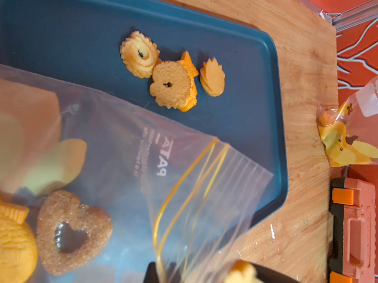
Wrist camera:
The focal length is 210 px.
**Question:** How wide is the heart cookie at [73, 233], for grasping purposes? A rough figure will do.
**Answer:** 2 inches

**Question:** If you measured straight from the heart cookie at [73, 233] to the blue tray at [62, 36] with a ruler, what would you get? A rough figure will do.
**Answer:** 6 inches

